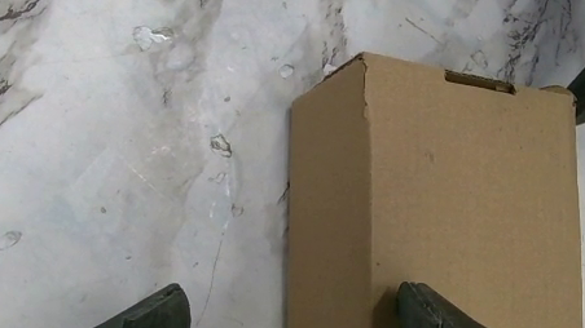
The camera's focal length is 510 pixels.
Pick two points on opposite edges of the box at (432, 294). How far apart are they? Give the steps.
Real span ≈ 10.6 cm
Opposite edges: (287, 294), (580, 294)
Span in the image = 580 − 287 = 293 px
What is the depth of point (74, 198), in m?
0.17
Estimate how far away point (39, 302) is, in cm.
16.0
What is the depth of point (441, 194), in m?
0.16
